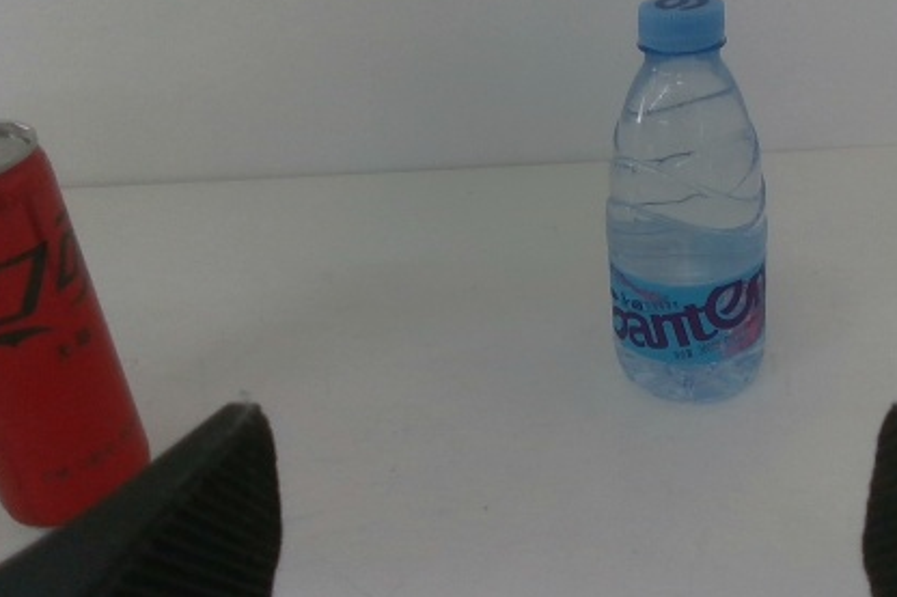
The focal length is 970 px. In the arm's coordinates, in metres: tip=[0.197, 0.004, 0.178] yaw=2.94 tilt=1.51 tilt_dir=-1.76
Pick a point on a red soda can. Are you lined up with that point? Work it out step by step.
Red soda can: at (7, 324)
Spot straight below the gripper: below the image
Gap right in the image ≈ -0.186 m
Gap up in the image ≈ 0.187 m
Image right, in the arm's axes = (cos(yaw), sin(yaw)) = (cos(2.94), sin(2.94)) = (-0.980, 0.200)
Image up, in the arm's axes = (-sin(yaw), cos(yaw)) = (-0.200, -0.980)
Move = gap right · image right + gap up · image up = -0.186 · (-0.980, 0.200) + 0.187 · (-0.200, -0.980) = (0.145, -0.220) m
Target = tip + move = (0.197, 0.004) + (0.145, -0.220) = (0.342, -0.216) m
Length of the move = √(0.145² + (-0.220)²) = 0.263 m
Lined up (within 0.02 m)? 0.263 ≥ 0.02, so no
